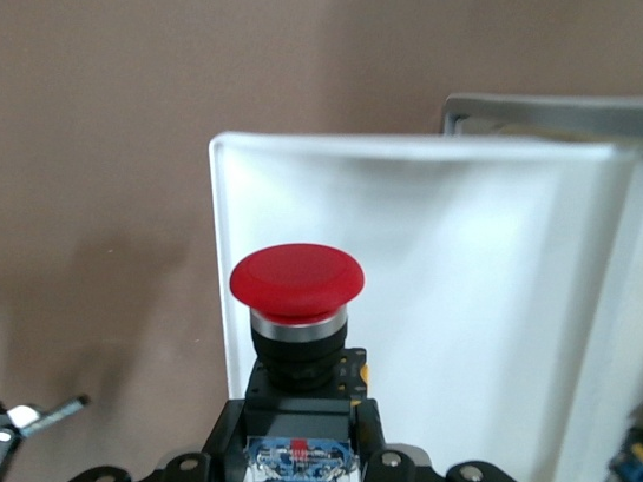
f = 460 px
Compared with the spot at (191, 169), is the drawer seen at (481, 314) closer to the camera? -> yes
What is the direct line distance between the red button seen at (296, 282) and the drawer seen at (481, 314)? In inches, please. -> 6.8 inches
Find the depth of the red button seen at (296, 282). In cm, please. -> 13.6 centimetres
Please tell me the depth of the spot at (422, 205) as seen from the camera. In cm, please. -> 23.1 centimetres
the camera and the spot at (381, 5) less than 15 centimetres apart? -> no
